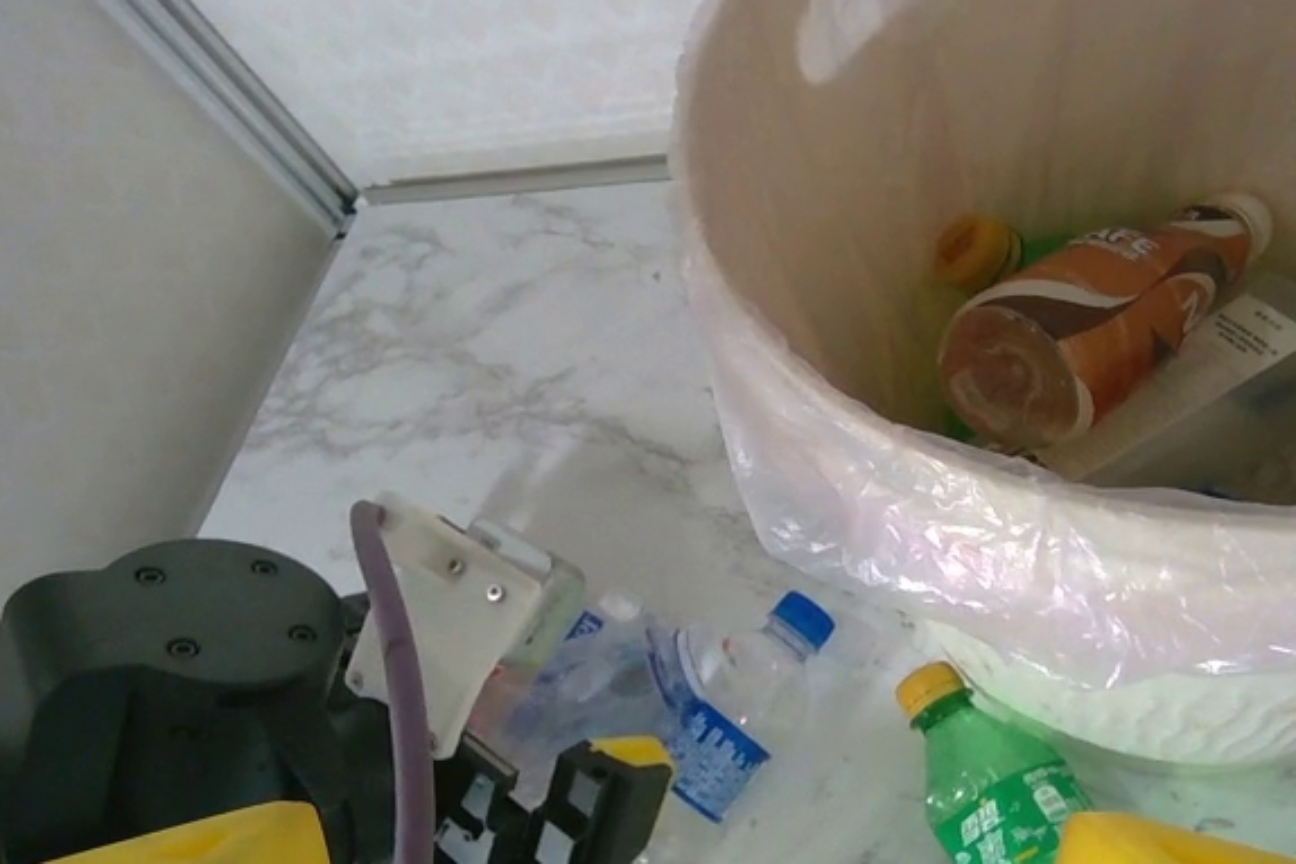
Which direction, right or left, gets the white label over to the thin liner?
left
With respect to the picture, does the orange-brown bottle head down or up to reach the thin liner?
down
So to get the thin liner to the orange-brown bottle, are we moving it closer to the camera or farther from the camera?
farther
